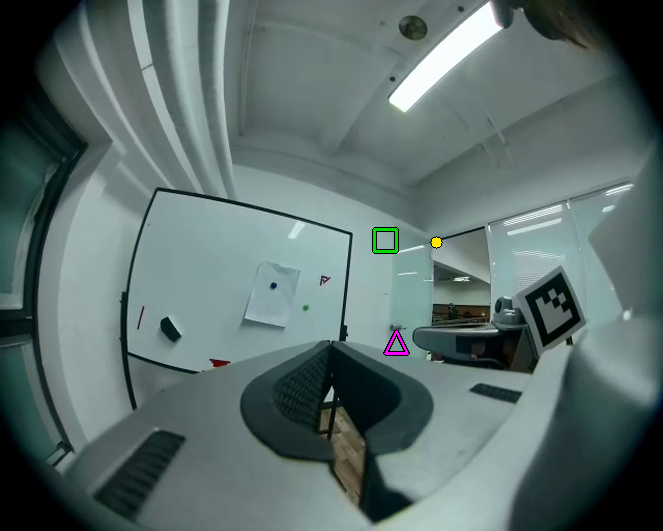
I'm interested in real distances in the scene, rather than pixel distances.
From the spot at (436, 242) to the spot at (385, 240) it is 1.19 m.
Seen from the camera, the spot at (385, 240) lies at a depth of 2.02 m.
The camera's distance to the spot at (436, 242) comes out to 2.43 m.
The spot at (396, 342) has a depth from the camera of 1.84 m.
